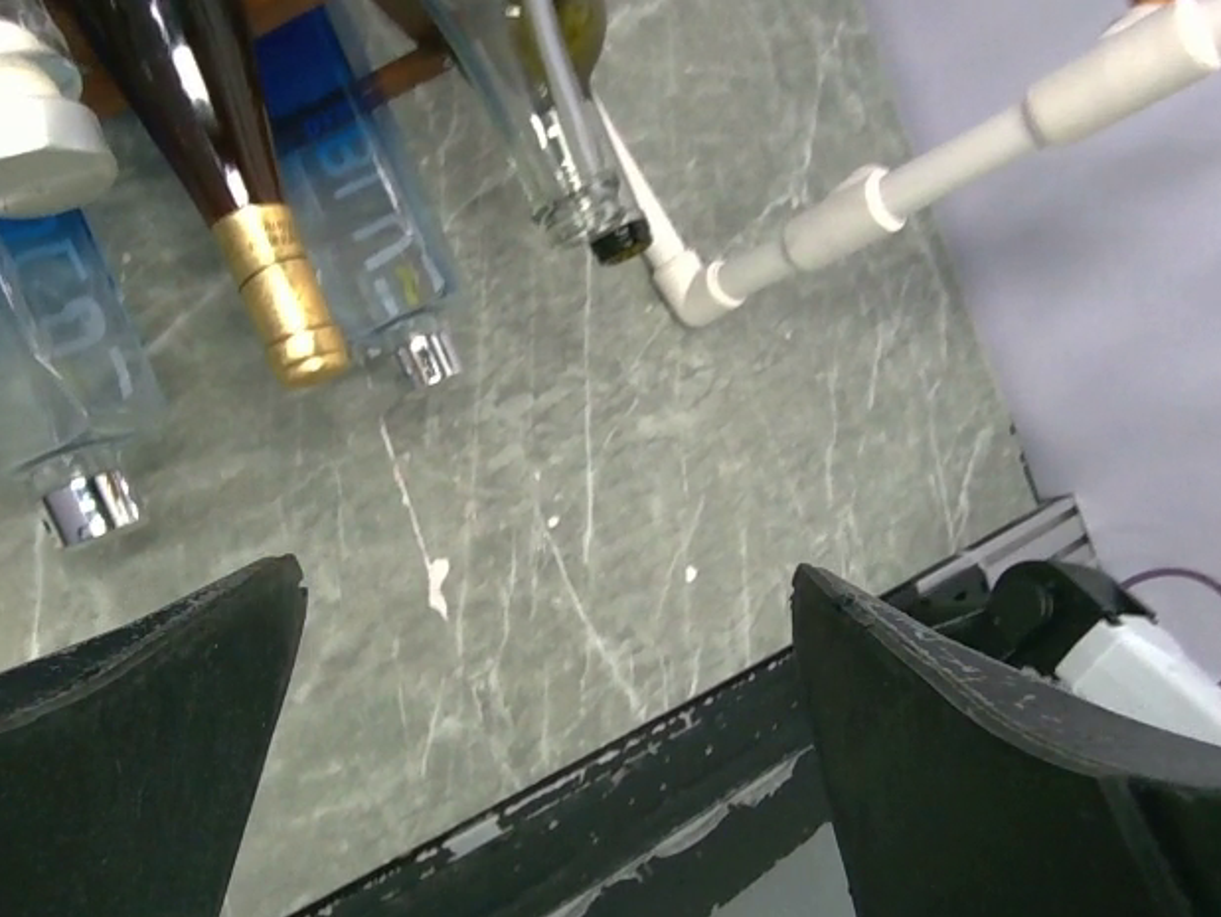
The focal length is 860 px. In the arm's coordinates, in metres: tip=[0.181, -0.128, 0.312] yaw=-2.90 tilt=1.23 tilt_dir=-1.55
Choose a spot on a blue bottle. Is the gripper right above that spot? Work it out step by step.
Blue bottle: pixel (2, 321)
Where the gripper would land: (219, 664)
Gap right in the image ~ -0.102 m
Gap up in the image ~ 0.107 m
Image right, in the arm's axes = (cos(yaw), sin(yaw)) = (cos(-2.90), sin(-2.90)) = (-0.971, -0.239)
Image up, in the arm's axes = (-sin(yaw), cos(yaw)) = (0.239, -0.971)
Move = gap right * image right + gap up * image up = -0.102 * (-0.971, -0.239) + 0.107 * (0.239, -0.971) = (0.125, -0.080) m
Target = tip + move = (0.181, -0.128) + (0.125, -0.080) = (0.306, -0.208) m
Length of the move = sqrt(0.125**2 + (-0.080)**2) = 0.148 m
Lined up (within 0.02 m)? 0.148 >= 0.02, so no
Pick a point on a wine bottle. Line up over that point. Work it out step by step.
Wine bottle: pixel (170, 44)
Where the gripper would land: (219, 664)
Gap right in the image ~ -0.068 m
Gap up in the image ~ 0.197 m
Image right, in the arm's axes = (cos(yaw), sin(yaw)) = (cos(-2.90), sin(-2.90)) = (-0.971, -0.239)
Image up, in the arm's axes = (-sin(yaw), cos(yaw)) = (0.239, -0.971)
Move = gap right * image right + gap up * image up = -0.068 * (-0.971, -0.239) + 0.197 * (0.239, -0.971) = (0.113, -0.175) m
Target = tip + move = (0.181, -0.128) + (0.113, -0.175) = (0.294, -0.303) m
Length of the move = sqrt(0.113**2 + (-0.175)**2) = 0.208 m
Lined up before moving (within 0.02 m)? 0.208 >= 0.02, so no
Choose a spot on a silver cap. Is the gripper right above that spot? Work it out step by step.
Silver cap: pixel (24, 157)
Where the gripper would land: (219, 664)
Gap right in the image ~ -0.092 m
Gap up in the image ~ 0.089 m
Image right, in the arm's axes = (cos(yaw), sin(yaw)) = (cos(-2.90), sin(-2.90)) = (-0.971, -0.239)
Image up, in the arm's axes = (-sin(yaw), cos(yaw)) = (0.239, -0.971)
Move = gap right * image right + gap up * image up = -0.092 * (-0.971, -0.239) + 0.089 * (0.239, -0.971) = (0.111, -0.064) m
Target = tip + move = (0.181, -0.128) + (0.111, -0.064) = (0.292, -0.192) m
Length of the move = sqrt(0.111**2 + (-0.064)**2) = 0.128 m
Lined up (within 0.02 m)? 0.128 >= 0.02, so no
